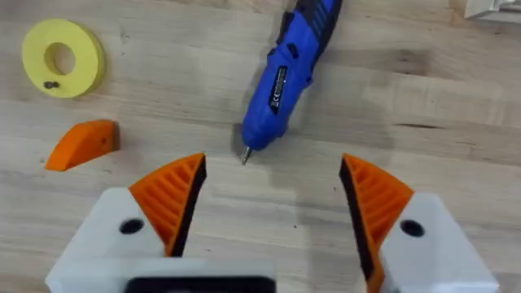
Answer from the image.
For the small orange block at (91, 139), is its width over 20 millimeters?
Yes.
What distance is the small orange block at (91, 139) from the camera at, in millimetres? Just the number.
323
